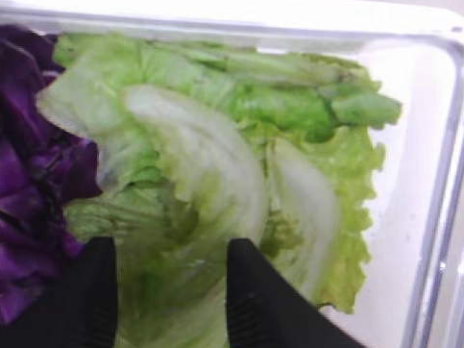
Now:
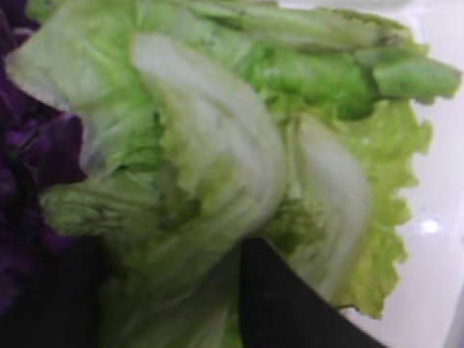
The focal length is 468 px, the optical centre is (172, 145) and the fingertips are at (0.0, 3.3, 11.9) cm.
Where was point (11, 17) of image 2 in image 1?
[40, 63]
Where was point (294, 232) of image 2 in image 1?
[276, 238]
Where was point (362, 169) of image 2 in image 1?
[330, 184]
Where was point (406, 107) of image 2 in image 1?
[364, 132]
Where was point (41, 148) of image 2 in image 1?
[64, 169]
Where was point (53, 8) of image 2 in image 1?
[75, 55]
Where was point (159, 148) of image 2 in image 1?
[157, 168]
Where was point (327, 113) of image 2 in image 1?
[296, 137]
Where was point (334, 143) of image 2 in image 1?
[304, 162]
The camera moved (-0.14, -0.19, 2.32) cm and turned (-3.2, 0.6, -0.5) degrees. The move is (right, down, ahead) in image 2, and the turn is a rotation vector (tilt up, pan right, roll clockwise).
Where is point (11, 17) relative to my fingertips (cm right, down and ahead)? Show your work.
Match in image 1: (40, 63)
Lens distortion: small
Without the rotation = (40, 63) rotated by (3.2, -0.6, 0.5) degrees = (34, 34)
Shift in x = 34 - 11 = 23 px
Pixels from centre = 34 - 172 = -138 px
Depth = (focal length × move right - pixels from centre × move ahead) / shift = (468 × (-0.14) - (-138) × 2.32) / 23 = (-65.52 - (-320.16)) / 23 = 254.64 / 23 = 11.1 cm
Right of the camera = (x - centre x) × depth / focal length = (11 - 172) × 11.1 / 468 = -3.8 cm
Down from the camera = (y - centre y) × depth / focal length = (17 - 145) × 11.1 / 468 = -3.0 cm
Offset = (right, down, depth) - fingertips = (-3.8, -3.0, 11.1) - (0.0, 3.3, 11.9) = (-3.8, -6.3, -0.8) cm
Between the fingers? no
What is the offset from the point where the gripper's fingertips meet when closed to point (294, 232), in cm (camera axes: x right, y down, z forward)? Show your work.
Match in image 1: (276, 238)
Lens distortion: small
Without the rotation = (276, 238) rotated by (3.2, -0.6, 0.5) degrees = (269, 212)
Shift in x = 269 - 294 = -25 px
Pixels from centre = 269 - 172 = 97 px
Depth = (focal length × move right - pixels from centre × move ahead) / shift = (468 × (-0.14) - 97 × 2.32) / (-25) = (-65.52 - 225.04) / (-25) = -290.56 / (-25) = 11.6 cm
Right of the camera = (x - centre x) × depth / focal length = (294 - 172) × 11.6 / 468 = 3.0 cm
Down from the camera = (y - centre y) × depth / focal length = (232 - 145) × 11.6 / 468 = 2.2 cm
Offset = (right, down, depth) - fingertips = (3.0, 2.2, 11.6) - (0.0, 3.3, 11.9) = (3.0, -1.1, -0.3) cm
Between the fingers? maybe
